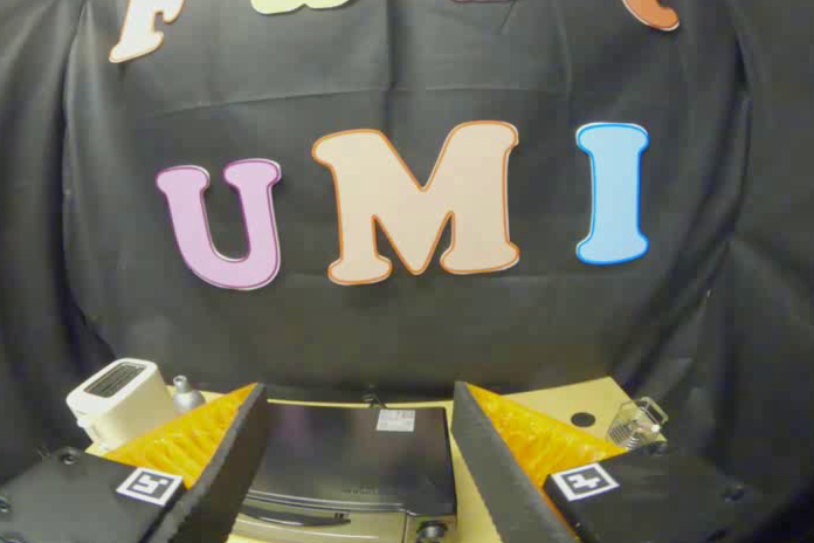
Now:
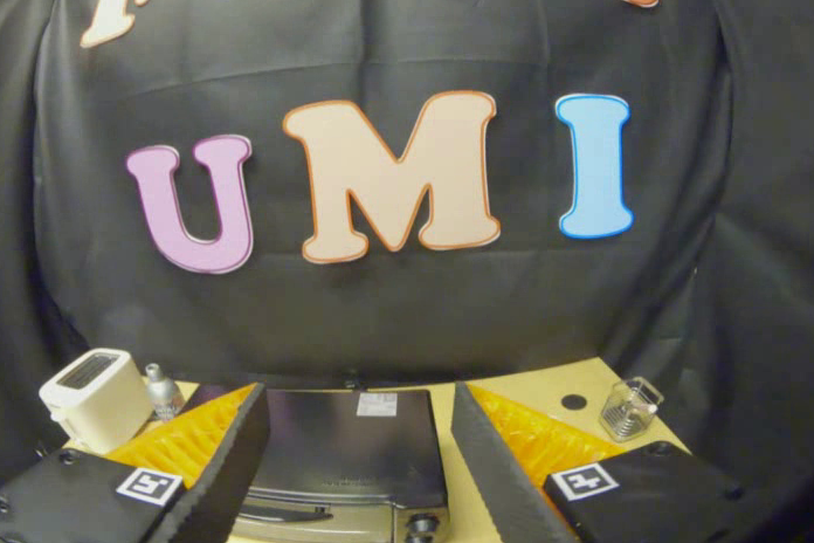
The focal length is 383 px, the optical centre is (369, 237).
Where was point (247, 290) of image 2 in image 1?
[273, 307]
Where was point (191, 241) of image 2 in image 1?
[219, 259]
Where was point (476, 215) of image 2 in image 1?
[496, 242]
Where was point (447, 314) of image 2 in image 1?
[465, 334]
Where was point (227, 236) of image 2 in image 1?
[255, 255]
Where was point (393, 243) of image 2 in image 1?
[416, 267]
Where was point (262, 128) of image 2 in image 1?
[291, 152]
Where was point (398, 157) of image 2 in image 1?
[422, 185]
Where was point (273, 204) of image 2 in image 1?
[300, 226]
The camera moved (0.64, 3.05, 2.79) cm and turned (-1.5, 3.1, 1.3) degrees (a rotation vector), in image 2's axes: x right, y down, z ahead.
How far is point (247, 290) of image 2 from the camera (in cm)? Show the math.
Same point in image 1: (273, 307)
Lens distortion: too large to triangulate
Depth by eye ≈ 72.6 cm
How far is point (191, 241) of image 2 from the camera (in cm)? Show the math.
Same point in image 1: (219, 259)
Lens distortion: too large to triangulate
Depth by eye ≈ 70.9 cm
